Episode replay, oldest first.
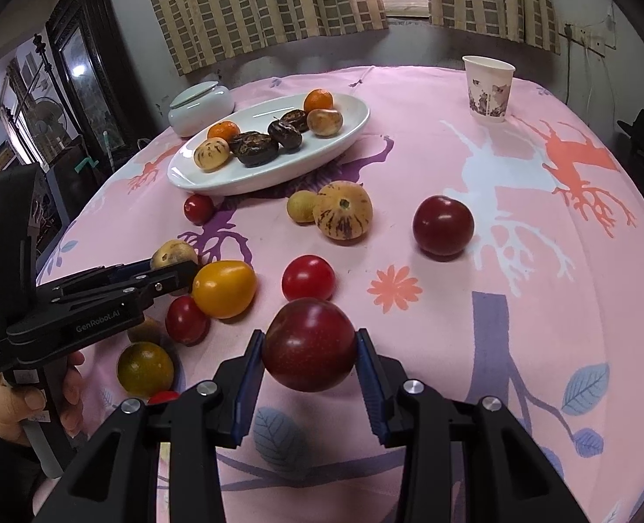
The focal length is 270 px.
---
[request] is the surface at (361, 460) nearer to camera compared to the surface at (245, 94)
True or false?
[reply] True.
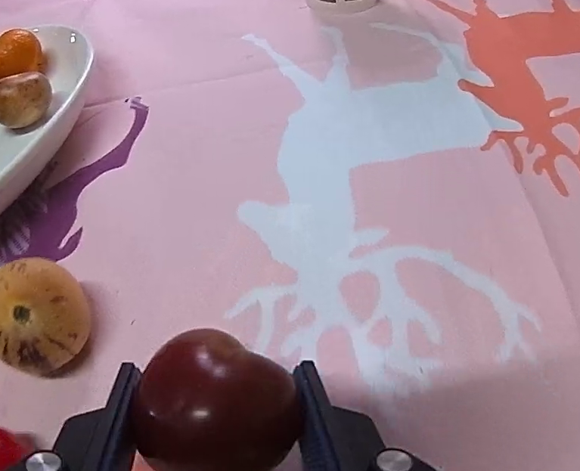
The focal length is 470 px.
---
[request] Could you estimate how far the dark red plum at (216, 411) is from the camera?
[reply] 9.2cm.
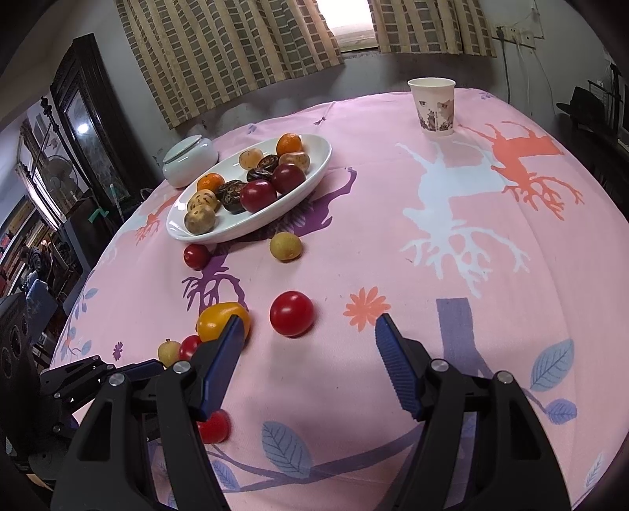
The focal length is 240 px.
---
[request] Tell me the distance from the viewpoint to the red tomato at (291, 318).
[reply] 15.6cm.
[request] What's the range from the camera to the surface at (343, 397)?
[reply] 12.9cm.
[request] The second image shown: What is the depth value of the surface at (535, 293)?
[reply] 14.8cm.
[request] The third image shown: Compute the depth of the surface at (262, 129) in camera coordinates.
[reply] 54.0cm.
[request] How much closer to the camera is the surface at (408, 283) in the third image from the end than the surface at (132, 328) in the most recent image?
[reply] 6.9cm.
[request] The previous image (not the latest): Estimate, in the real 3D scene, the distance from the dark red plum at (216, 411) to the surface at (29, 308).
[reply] 8.4cm.
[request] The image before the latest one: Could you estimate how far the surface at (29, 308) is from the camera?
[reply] 13.5cm.
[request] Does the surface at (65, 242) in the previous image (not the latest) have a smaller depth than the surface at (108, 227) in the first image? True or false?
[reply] True.
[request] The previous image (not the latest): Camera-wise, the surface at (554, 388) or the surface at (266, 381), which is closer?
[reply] The surface at (266, 381).
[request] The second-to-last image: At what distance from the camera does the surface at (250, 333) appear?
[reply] 15.6cm.
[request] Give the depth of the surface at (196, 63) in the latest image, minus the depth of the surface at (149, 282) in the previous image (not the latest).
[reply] 57.7cm.
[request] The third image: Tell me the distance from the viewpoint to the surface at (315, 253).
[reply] 21.6cm.
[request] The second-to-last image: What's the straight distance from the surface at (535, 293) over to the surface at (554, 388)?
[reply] 3.5cm.
